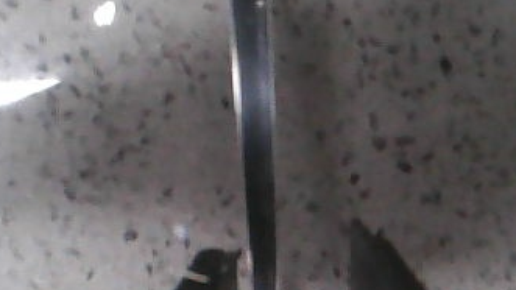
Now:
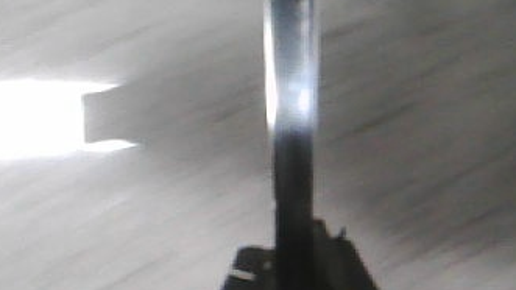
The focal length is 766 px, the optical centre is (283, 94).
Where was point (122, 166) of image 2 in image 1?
out of view
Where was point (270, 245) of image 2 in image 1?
on the gripper
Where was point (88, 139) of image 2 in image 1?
out of view
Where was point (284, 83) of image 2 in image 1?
moved
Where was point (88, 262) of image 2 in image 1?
out of view
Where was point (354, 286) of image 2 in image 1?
on the gripper
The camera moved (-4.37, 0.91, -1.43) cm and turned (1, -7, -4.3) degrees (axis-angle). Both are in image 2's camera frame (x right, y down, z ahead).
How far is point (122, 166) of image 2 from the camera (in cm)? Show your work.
Same point in image 1: out of view, so can't triangulate
Estimated depth ≈ 16.3 cm
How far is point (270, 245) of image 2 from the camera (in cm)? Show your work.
Same point in image 1: it moves with the camera, so can't triangulate
Estimated depth ≈ 16.6 cm
